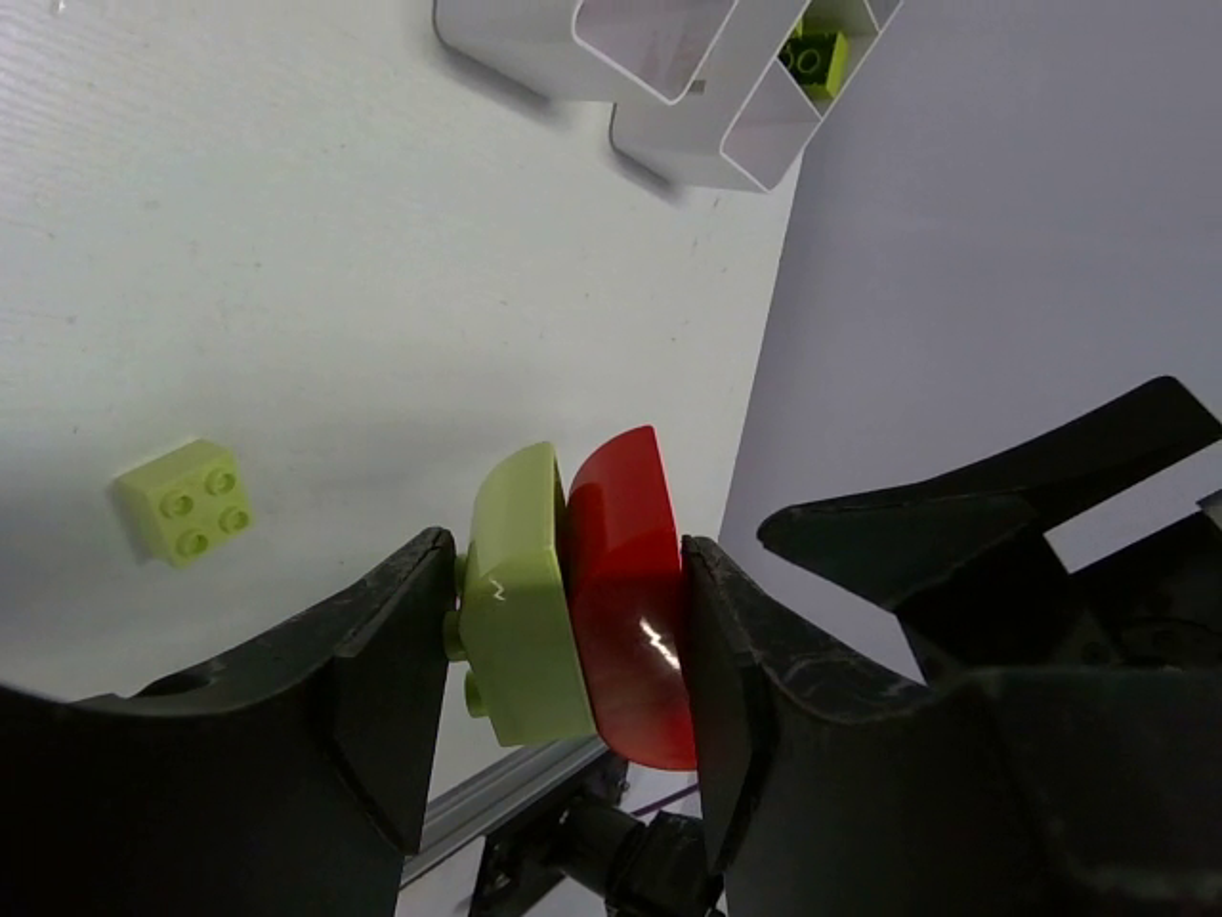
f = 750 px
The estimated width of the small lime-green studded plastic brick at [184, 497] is 37 mm.
